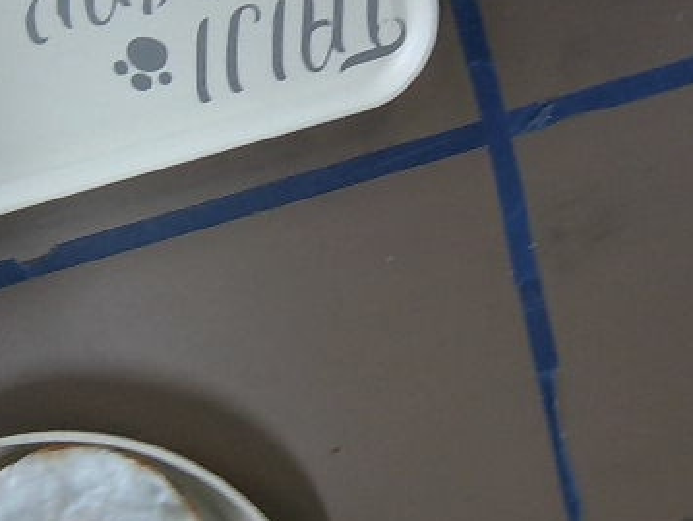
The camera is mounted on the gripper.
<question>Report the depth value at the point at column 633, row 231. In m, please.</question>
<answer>Approx. 0.361 metres.</answer>
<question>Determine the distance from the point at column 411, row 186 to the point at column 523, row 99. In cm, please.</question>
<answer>Approx. 5.4 centimetres.</answer>
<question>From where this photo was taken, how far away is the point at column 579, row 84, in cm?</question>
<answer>Approx. 34.5 centimetres.</answer>
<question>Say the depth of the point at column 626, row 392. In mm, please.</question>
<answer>Approx. 378 millimetres.</answer>
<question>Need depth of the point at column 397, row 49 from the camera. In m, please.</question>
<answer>Approx. 0.333 metres.</answer>
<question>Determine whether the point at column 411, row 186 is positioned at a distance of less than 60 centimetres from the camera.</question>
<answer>Yes.</answer>
